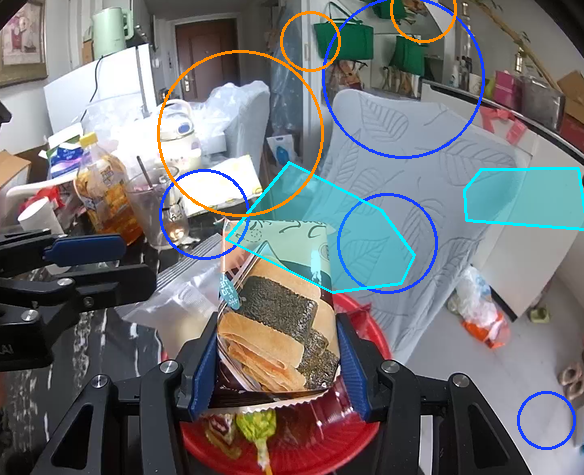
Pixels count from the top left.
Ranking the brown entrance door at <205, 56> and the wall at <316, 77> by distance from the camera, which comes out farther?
the brown entrance door
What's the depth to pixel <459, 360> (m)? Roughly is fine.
0.9m
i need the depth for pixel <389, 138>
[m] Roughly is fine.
0.4m
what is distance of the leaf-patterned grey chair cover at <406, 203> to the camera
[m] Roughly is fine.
0.4m
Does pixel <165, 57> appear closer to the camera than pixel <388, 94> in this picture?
nope
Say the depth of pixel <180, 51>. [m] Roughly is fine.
2.5m
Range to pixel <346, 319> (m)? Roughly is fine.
0.1m
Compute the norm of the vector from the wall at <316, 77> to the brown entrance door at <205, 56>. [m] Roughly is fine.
2.3m
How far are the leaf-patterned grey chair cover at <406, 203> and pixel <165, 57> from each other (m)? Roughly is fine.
3.7m
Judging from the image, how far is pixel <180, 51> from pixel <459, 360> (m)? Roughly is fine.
4.3m
